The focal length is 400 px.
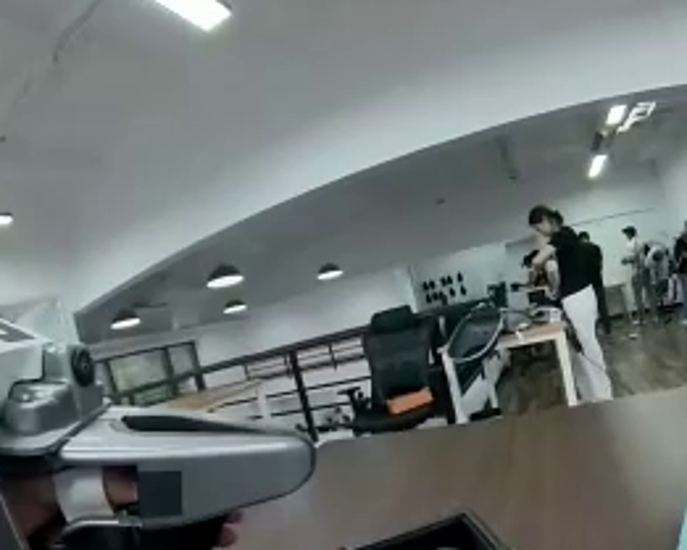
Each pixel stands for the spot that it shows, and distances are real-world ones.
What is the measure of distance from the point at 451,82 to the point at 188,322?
5214mm

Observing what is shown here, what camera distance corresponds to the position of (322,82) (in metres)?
3.163

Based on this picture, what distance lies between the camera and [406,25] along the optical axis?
2.857 m

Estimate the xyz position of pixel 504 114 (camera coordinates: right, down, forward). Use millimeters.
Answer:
(1040, -1134, 2546)

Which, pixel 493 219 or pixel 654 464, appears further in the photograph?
pixel 493 219

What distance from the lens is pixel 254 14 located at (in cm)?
329.6

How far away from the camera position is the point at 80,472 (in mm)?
132

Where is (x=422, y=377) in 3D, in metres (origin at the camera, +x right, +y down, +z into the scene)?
(0.507, 0.669, 2.508)

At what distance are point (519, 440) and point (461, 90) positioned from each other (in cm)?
269.5

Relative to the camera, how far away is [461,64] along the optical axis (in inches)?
105.65

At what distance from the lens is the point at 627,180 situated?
16.571ft

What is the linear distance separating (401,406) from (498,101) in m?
2.141

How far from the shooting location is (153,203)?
401.8 centimetres

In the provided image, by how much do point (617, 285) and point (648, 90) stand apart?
3.646 m

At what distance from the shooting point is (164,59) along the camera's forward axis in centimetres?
358.3

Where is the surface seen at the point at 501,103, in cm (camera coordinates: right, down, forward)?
(102.5, -121.4, 255.7)

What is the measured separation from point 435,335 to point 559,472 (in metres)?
2.431

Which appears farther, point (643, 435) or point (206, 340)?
point (206, 340)

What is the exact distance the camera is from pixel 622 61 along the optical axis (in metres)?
2.176

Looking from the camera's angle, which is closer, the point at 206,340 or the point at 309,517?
the point at 309,517

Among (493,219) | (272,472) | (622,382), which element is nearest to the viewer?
(272,472)

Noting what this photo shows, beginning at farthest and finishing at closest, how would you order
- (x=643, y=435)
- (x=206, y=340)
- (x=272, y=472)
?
(x=206, y=340) → (x=643, y=435) → (x=272, y=472)

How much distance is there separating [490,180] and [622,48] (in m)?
3.291
